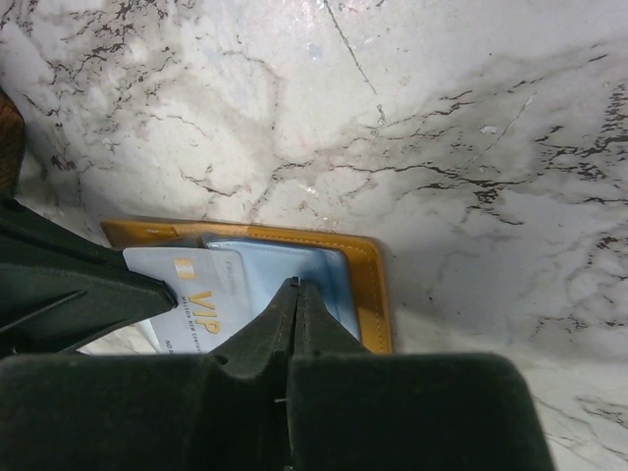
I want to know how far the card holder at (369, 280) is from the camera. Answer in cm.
13.8 cm
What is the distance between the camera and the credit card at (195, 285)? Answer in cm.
17.5 cm
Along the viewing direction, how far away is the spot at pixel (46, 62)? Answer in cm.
17.5 cm
